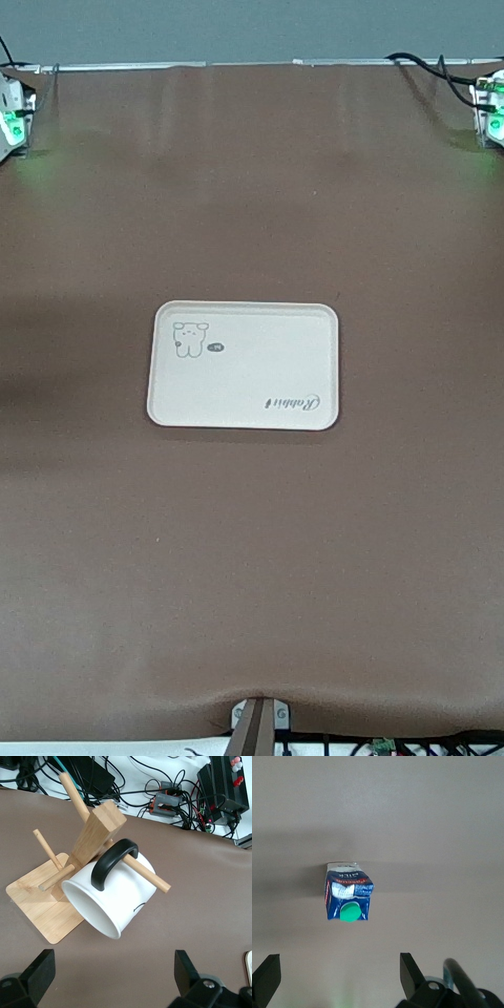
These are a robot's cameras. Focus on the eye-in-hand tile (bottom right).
Needed: the hand-frame displacement taking the fingertips to the light milk carton at x=348, y=894. Answer in cm. Reply in plain English.
Measured from the fingertips in the gripper frame, the light milk carton at x=348, y=894 lies 0.4 cm right, 2.5 cm up and 14.7 cm forward.
